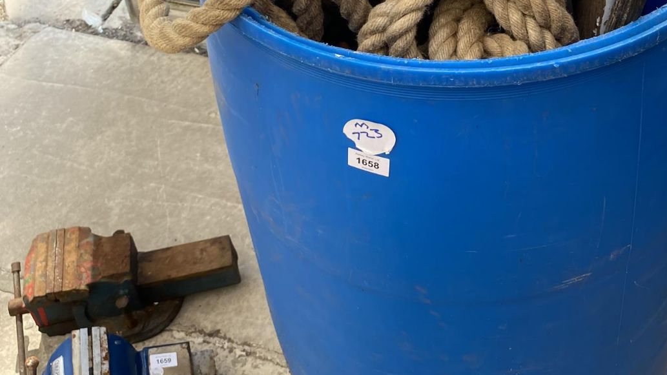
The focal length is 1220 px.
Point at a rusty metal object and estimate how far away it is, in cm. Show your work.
Location: (113, 281)
Edge pixels: (14, 290), (237, 270)
Span in pixels = √((237 − 14)² + (290 − 270)²) = 224 px
True span ≈ 35.6 cm
Distance from the camera = focal length × true span / span in pixels = 1220 × 35.6 / 224 = 193.9 cm
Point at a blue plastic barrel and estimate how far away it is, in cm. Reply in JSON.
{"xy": [492, 236], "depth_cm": 125.8}
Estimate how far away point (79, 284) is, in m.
1.87
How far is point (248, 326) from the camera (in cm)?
201.4
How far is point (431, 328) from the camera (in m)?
1.36
